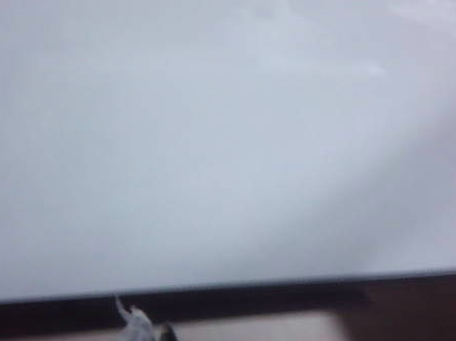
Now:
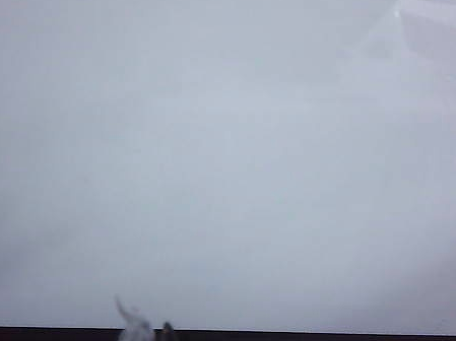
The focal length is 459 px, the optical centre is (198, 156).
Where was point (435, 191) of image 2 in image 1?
[297, 151]
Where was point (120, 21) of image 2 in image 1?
out of view
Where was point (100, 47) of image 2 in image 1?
out of view
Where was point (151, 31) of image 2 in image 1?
out of view
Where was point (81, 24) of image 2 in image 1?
out of view
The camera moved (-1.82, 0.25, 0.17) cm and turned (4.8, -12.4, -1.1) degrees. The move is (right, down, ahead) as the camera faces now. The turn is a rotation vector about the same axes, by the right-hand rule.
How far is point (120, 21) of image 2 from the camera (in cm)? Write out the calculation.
Same point in image 1: out of view, so can't triangulate
Depth by eye ≈ 32.6 cm
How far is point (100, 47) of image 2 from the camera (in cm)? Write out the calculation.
Same point in image 1: out of view, so can't triangulate
Depth by eye ≈ 33.3 cm
